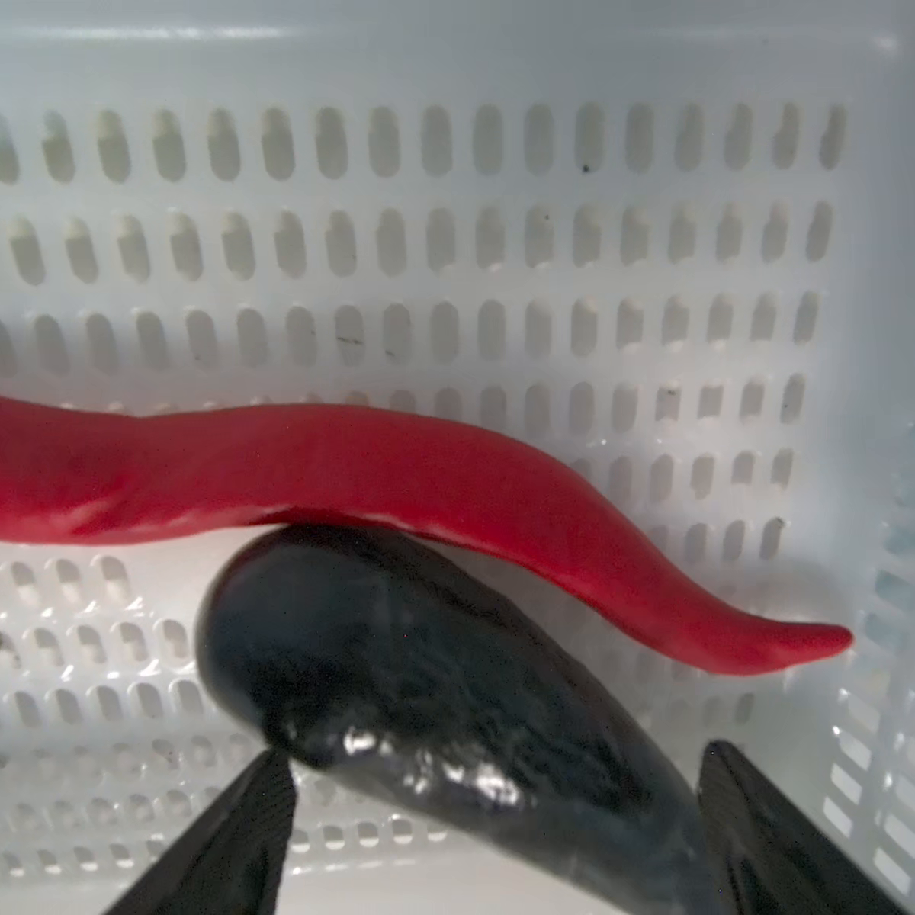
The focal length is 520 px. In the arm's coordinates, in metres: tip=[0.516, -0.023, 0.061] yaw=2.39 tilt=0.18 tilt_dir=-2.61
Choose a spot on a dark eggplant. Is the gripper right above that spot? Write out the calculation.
Dark eggplant: at (386, 669)
Spot straight below the gripper: (475, 650)
Error right in the image: about -0.016 m
Error up in the image: about 0.020 m, after correcting for the viewing angle (in raw pixels, the point is below the landing spot)
Image right, in the arm's axes = (cos(yaw), sin(yaw)) = (cos(2.39), sin(2.39)) = (-0.731, 0.683)
Image up, in the arm's axes = (-sin(yaw), cos(yaw)) = (-0.683, -0.731)
Move = error right * image right + error up * image up = -0.016 * (-0.731, 0.683) + 0.020 * (-0.683, -0.731) = (-0.002, -0.026) m
New position = tip + move = (0.516, -0.023) + (-0.002, -0.026) = (0.514, -0.049) m
Length of the move = sqrt((-0.002)^2 + (-0.026)^2) = 0.026 m
Lined up (within 0.02 m)? 0.026 >= 0.02, so no
